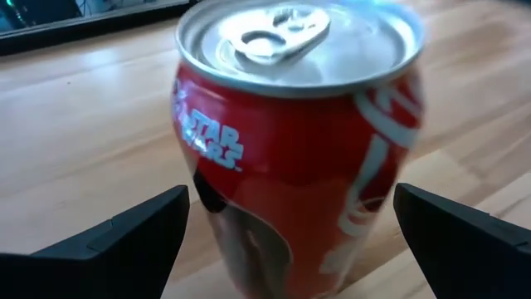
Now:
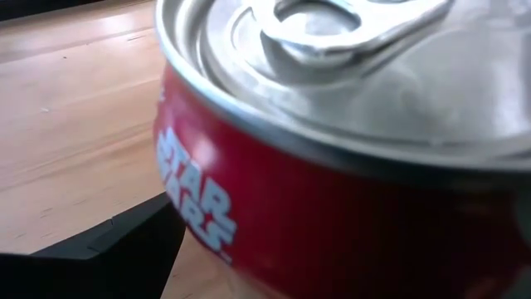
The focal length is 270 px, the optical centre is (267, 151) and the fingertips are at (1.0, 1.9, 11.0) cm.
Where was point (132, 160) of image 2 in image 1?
[134, 159]
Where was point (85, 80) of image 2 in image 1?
[90, 99]
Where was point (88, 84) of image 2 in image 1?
[92, 102]
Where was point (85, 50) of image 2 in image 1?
[87, 76]
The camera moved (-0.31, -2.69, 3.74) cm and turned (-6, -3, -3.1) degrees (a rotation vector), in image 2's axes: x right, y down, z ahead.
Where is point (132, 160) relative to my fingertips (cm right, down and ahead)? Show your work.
Match in image 1: (134, 159)
Lens distortion: small
With the camera's turn undone = (134, 159) rotated by (6, 3, 3.1) degrees = (151, 124)
Shift in y = 124 − 160 = -36 px
Pixels from centre = 124 − 151 = -27 px
Depth = (focal length × move down − pixels from centre × move ahead) ÷ shift = (270 × (-2.69) − (-27) × 3.74) ÷ (-36) = (-726.3 − (-100.98)) ÷ (-36) = -625.32 ÷ (-36) = 17.4 cm
Right of the camera = (x − centre x) × depth ÷ focal length = (132 − 267) × 17.4 ÷ 270 = -8.7 cm
Down from the camera = (y − centre y) × depth ÷ focal length = (160 − 151) × 17.4 ÷ 270 = 0.6 cm
From the fingertips = (right, down, depth) − fingertips = (-8.7, 0.6, 17.4) − (1.0, 1.9, 11.0) = (-9.7, -1.3, 6.4) cm
Between the fingers? no
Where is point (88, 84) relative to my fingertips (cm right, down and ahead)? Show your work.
Match in image 1: (92, 102)
Lens distortion: small
With the camera's turn undone = (92, 102) rotated by (6, 3, 3.1) degrees = (111, 65)
Shift in x = 111 − 88 = 23 px
Pixels from centre = 111 − 267 = -156 px
Depth = (focal length × move right − pixels from centre × move ahead) ÷ shift = (270 × (-0.31) − (-156) × 3.74) ÷ 23 = (-83.7 − (-583.44)) ÷ 23 = 499.74 ÷ 23 = 21.7 cm
Right of the camera ≈ -14.6 cm
Down from the camera ≈ -5.5 cm
From the fingertips = (right, down, depth) − fingertips = (-14.6, -5.5, 21.7) − (1.0, 1.9, 11.0) = (-15.6, -7.4, 10.7) cm
Between the fingers? no
